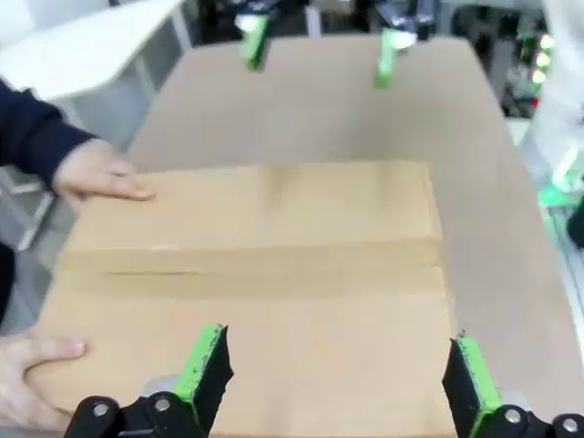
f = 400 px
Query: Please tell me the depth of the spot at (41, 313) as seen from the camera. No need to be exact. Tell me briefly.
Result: 34 cm from the camera.
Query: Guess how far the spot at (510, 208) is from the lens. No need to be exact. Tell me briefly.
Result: 42 cm or so.
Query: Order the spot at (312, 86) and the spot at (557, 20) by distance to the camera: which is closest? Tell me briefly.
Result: That would be the spot at (557, 20).
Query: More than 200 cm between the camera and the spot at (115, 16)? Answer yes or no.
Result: no
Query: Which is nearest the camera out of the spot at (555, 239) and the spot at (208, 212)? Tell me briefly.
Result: It's the spot at (208, 212).
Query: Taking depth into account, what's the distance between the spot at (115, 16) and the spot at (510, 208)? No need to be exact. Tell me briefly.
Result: 118 cm or so.
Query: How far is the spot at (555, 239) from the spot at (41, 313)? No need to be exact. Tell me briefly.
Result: Close to 68 cm.
